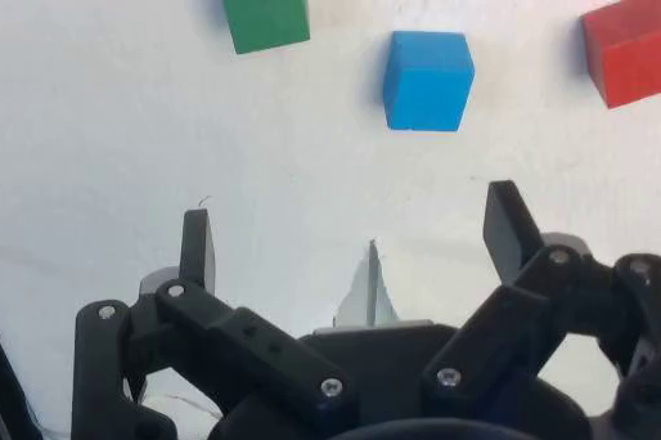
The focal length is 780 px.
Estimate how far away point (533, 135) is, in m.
0.616
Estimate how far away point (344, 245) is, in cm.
70.3
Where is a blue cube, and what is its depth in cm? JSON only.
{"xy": [431, 70], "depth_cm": 52.2}
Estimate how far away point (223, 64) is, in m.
0.576
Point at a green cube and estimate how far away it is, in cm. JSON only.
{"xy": [262, 25], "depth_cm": 49.9}
